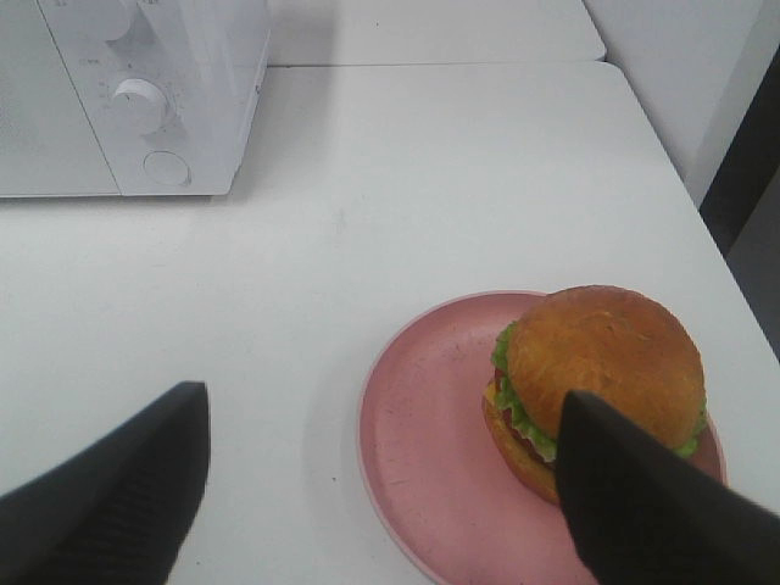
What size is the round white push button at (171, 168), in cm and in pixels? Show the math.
Real size ≈ 3.7 cm
Endpoints: (144, 168), (189, 168)
Size in the image = 189 - 144 = 45 px
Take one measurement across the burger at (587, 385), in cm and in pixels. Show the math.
Real size ≈ 11.8 cm
Endpoints: (486, 421), (696, 348)
Size in the image = √((696 - 486)² + (421 - 348)²) = 222 px
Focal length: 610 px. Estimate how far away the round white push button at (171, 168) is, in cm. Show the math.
Depth = focal length · real size / size in the image = 610 · 3.7 / 45 = 50.2 cm
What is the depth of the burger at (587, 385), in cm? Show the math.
Depth = focal length · real size / size in the image = 610 · 11.8 / 222 = 32.4 cm
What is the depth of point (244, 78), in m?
0.567
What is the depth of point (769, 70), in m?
0.483
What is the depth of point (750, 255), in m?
1.143
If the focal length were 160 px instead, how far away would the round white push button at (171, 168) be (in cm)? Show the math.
Depth = focal length · real size / size in the image = 160 · 3.7 / 45 = 13.2 cm
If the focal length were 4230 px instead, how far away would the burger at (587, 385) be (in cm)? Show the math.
Depth = focal length · real size / size in the image = 4230 · 11.8 / 222 = 224.8 cm
